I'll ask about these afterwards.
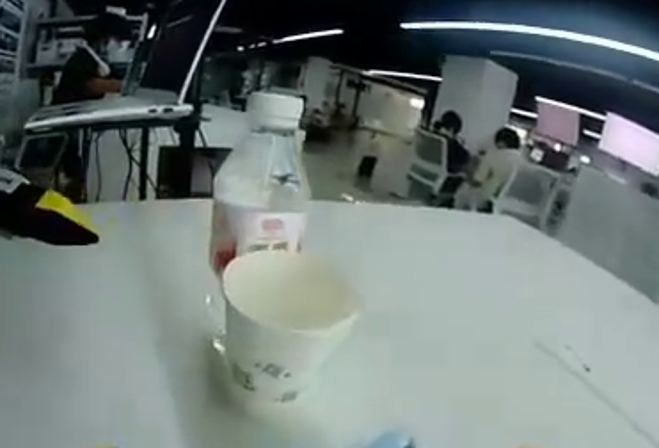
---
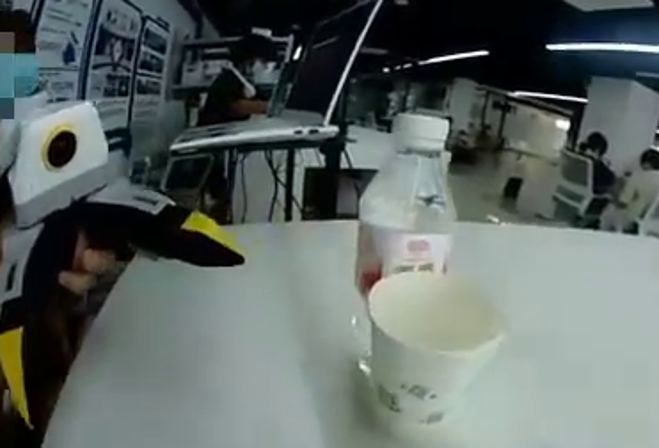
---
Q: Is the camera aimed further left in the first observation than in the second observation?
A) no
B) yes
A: A)
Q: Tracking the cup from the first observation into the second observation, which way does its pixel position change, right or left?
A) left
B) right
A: B)
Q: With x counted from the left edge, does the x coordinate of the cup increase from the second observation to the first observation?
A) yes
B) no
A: B)
